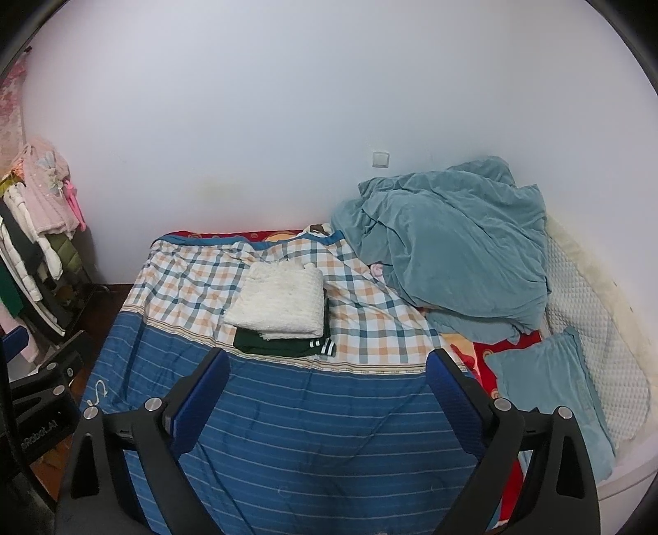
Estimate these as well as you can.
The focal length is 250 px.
So which is further, the spot at pixel [351, 226] or the spot at pixel [327, 435]? Answer: the spot at pixel [351, 226]
Could you tell me how far apart the spot at pixel [351, 226] and the spot at pixel [327, 435] really are? Answer: It comes to 842 mm.
From the camera's point of view, is the spot at pixel [159, 166] more than 2000 mm away? Answer: no
Need depth of the spot at pixel [403, 103] from the camera. Answer: It's 919 mm away.
